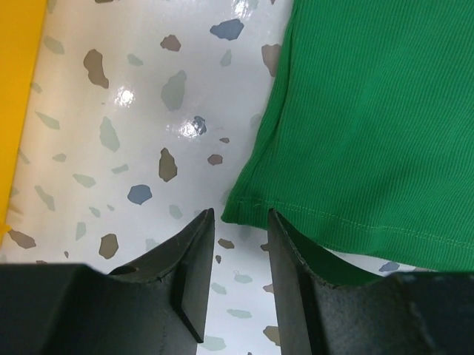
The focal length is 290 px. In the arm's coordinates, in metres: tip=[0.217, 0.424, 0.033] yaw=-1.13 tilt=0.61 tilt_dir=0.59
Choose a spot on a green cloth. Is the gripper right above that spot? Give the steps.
Green cloth: pixel (363, 158)
Spot straight below the gripper: (243, 207)
Gap right in the image ~ 0.062 m
Gap up in the image ~ 0.028 m
Image right, in the arm's axes = (cos(yaw), sin(yaw)) = (cos(-1.13), sin(-1.13)) = (0.427, -0.904)
Image up, in the arm's axes = (-sin(yaw), cos(yaw)) = (0.904, 0.427)
Move = gap right * image right + gap up * image up = 0.062 * (0.427, -0.904) + 0.028 * (0.904, 0.427) = (0.052, -0.044) m
New position = tip + move = (0.217, 0.424) + (0.052, -0.044) = (0.269, 0.380) m
Distance to move = sqrt(0.052**2 + (-0.044)**2) = 0.068 m
Lined up (within 0.02 m)? 0.068 >= 0.02, so no
